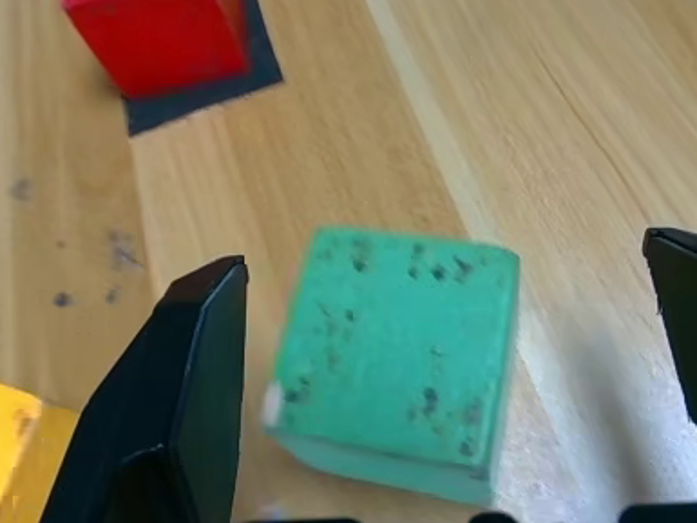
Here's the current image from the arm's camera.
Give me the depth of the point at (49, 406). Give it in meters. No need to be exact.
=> 0.13 m.
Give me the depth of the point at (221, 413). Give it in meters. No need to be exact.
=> 0.10 m.
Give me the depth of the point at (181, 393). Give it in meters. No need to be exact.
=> 0.08 m.
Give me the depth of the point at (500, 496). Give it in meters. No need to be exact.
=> 0.14 m.
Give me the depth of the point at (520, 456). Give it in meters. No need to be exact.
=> 0.15 m.
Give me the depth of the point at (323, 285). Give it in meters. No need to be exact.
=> 0.13 m.
